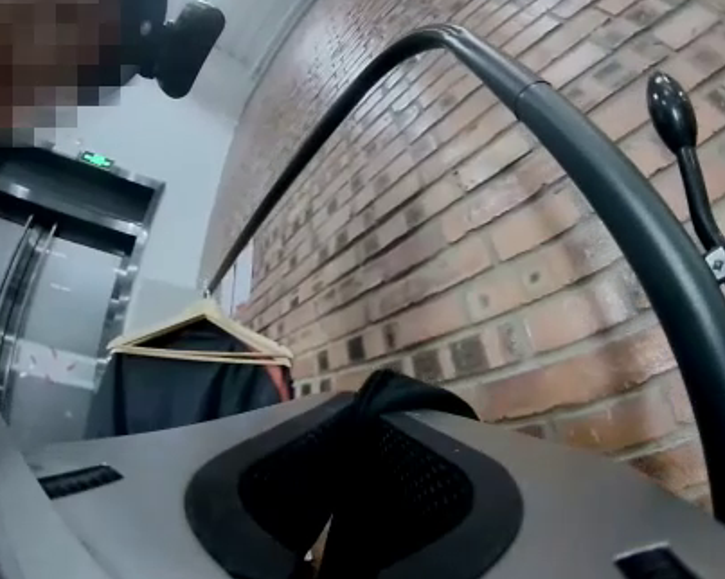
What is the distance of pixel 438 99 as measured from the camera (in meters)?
0.46

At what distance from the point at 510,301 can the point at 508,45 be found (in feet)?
1.53

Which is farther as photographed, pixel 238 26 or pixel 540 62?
pixel 238 26

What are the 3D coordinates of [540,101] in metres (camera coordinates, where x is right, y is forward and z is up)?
(0.089, 0.101, 0.090)

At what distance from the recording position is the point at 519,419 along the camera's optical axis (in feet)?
0.94

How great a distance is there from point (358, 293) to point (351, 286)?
1.16 inches

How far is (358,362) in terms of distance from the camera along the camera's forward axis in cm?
50.8

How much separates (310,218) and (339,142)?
248 mm

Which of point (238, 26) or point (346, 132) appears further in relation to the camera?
point (238, 26)

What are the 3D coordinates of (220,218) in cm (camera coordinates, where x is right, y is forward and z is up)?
(-116.6, 202.6, 55.5)

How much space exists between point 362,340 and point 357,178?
0.38m

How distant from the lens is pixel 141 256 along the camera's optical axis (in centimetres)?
202.2

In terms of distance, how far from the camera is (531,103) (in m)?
0.10

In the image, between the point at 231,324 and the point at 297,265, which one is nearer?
the point at 231,324

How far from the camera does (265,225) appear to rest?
106.2cm

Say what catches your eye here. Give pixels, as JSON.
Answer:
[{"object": "pole", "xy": [653, 258]}, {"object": "rack peg", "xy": [704, 214]}, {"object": "wooden hanger", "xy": [196, 358]}]

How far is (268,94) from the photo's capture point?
1974 millimetres

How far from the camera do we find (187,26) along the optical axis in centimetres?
13.5
